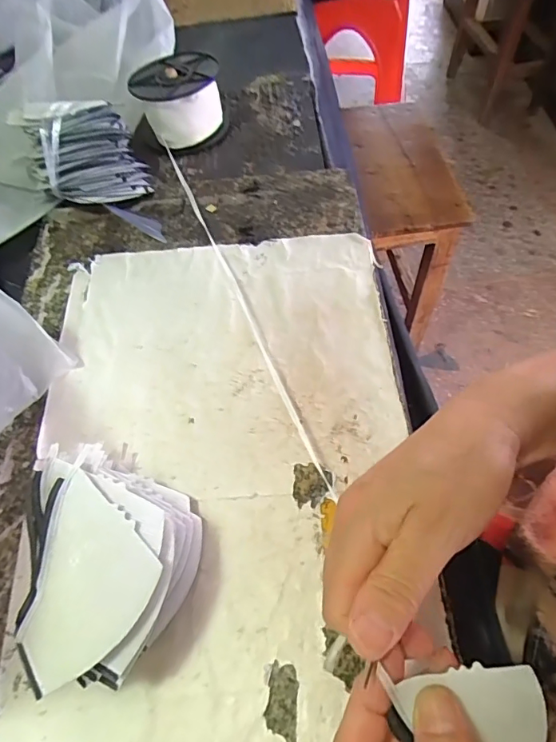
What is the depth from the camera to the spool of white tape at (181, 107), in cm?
50.8
